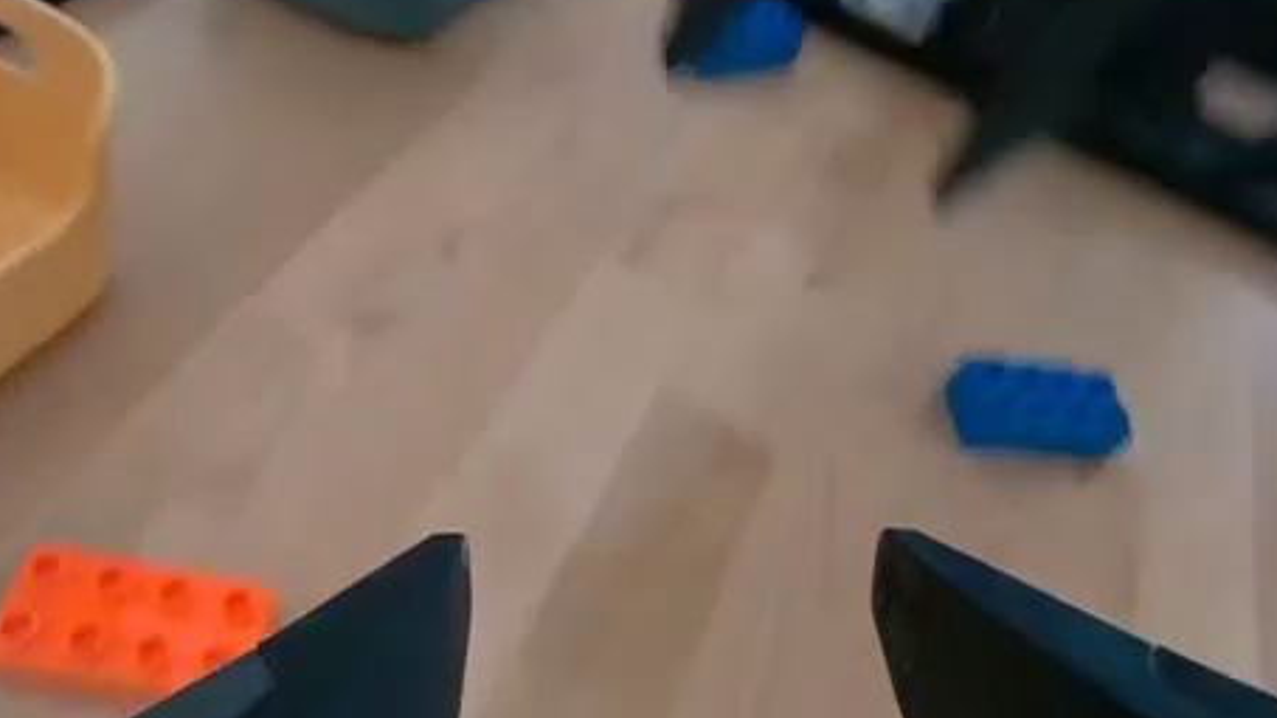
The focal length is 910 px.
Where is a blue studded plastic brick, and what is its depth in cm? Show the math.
Position in the image: (1036, 406)
Endpoints: (948, 400), (1127, 414)
Size in the image = √((1127 - 948)² + (414 - 400)²) = 180 px
Actual size ≈ 6.9 cm
Distance from the camera = focal length · actual size / size in the image = 910 · 6.9 / 180 = 34.9 cm
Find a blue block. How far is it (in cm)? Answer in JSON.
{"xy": [755, 49], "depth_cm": 45.0}
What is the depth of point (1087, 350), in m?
0.40
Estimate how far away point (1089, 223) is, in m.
0.45
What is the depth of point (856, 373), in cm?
35.9
